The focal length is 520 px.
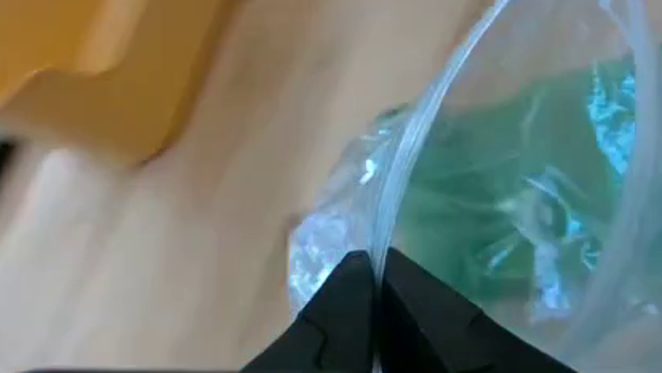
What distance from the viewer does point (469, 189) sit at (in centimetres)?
23.9

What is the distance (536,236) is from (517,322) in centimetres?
3.7

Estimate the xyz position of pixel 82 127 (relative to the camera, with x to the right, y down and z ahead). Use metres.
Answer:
(-0.157, -0.037, 0.322)

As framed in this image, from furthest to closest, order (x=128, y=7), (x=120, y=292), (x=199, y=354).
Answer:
(x=128, y=7) → (x=120, y=292) → (x=199, y=354)

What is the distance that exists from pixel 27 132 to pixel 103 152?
0.051m

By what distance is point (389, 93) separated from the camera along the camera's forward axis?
298 mm

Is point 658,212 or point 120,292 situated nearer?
point 658,212

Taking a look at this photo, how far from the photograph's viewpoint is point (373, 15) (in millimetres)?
323

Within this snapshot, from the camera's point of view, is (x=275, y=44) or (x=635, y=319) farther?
(x=275, y=44)

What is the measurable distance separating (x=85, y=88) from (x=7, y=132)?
0.179 ft

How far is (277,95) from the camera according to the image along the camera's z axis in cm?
33.9

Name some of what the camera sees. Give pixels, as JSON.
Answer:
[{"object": "clear bag", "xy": [571, 165]}]

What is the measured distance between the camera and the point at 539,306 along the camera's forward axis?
8.44 inches

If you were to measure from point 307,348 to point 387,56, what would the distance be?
26.4 centimetres

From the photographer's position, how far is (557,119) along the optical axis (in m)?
0.238

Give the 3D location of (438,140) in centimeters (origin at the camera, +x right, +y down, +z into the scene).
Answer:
(5.3, -2.3, 25.6)

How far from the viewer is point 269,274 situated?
0.979ft

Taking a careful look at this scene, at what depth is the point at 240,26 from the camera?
14.91 inches
